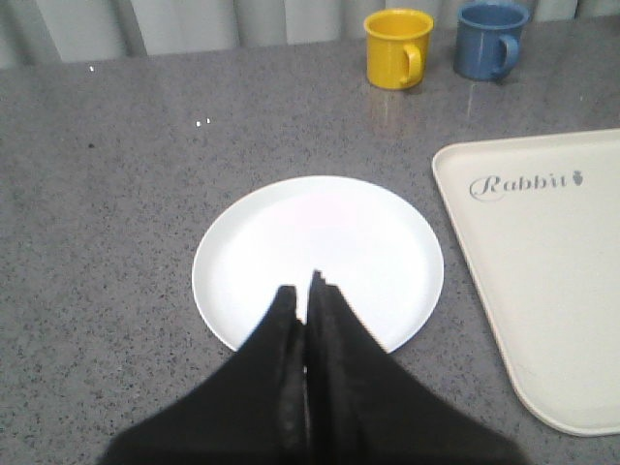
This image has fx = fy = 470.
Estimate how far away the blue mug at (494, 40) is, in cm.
51.7
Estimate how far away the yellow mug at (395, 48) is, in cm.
50.9
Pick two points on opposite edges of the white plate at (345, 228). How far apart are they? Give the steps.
Physical size ≈ 18.5 cm
Opposite edges: (194, 261), (443, 265)
Apparent size = √((443 - 194)² + (265 - 261)²) = 249 px
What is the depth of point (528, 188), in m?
0.41
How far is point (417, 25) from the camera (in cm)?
53.7
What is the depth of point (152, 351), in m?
0.33
